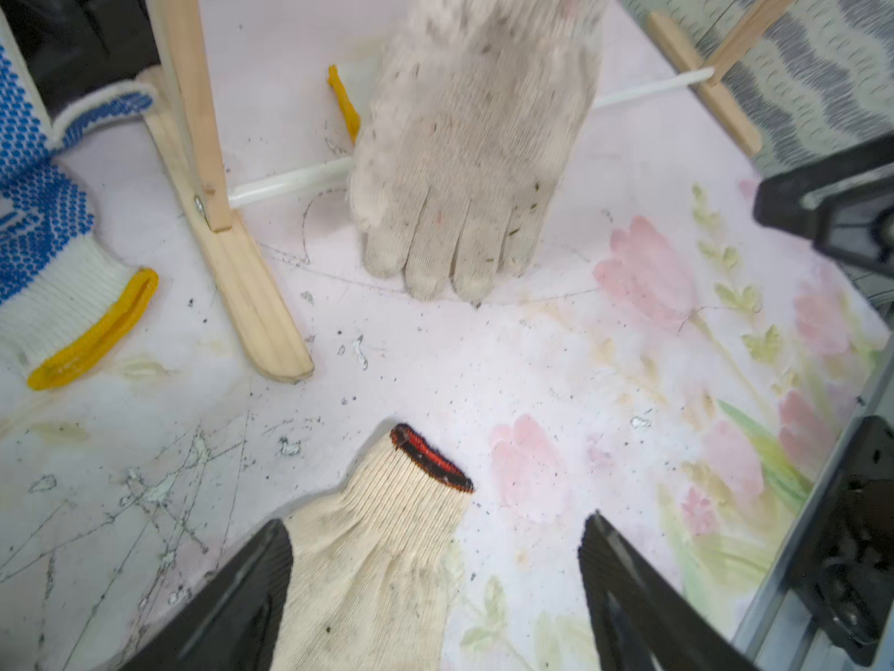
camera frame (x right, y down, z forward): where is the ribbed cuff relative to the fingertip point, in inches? [-0.4, 1.4, 5.1]
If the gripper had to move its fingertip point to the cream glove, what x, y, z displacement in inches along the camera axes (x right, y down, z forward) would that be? [-1.4, 2.7, 4.5]
